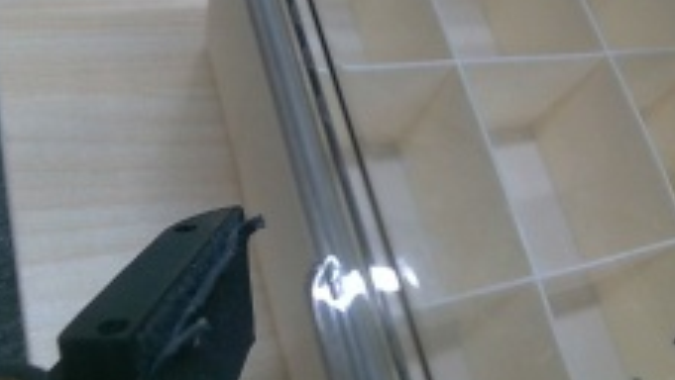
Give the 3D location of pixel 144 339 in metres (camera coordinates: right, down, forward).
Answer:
(-0.019, 0.015, 0.068)

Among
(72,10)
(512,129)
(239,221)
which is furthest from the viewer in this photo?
(512,129)

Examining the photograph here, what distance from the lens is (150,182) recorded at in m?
0.19

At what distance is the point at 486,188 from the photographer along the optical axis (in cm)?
17.2

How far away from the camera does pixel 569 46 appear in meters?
0.21

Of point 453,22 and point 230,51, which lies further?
point 453,22

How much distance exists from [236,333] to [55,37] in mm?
146

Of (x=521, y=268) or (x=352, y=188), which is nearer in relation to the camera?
(x=352, y=188)

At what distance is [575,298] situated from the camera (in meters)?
0.21

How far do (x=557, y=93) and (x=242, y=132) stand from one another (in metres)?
0.11

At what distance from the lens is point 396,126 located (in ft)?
0.67

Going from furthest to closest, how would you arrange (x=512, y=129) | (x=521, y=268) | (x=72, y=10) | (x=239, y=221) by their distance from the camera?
1. (x=512, y=129)
2. (x=72, y=10)
3. (x=521, y=268)
4. (x=239, y=221)

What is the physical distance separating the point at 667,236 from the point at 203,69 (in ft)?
0.50

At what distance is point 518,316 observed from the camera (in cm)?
16.4

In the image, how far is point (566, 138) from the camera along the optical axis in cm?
22.1

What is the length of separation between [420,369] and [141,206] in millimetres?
109

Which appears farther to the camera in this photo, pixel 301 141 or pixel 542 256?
pixel 542 256

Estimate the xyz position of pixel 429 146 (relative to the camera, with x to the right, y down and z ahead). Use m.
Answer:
(0.028, -0.013, 0.195)

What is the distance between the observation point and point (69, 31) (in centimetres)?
20.4

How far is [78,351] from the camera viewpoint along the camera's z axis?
0.07 meters

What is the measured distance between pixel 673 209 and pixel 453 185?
6.6cm

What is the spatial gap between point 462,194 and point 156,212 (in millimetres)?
87

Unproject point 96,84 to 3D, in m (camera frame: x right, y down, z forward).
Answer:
(-0.070, -0.031, 0.199)
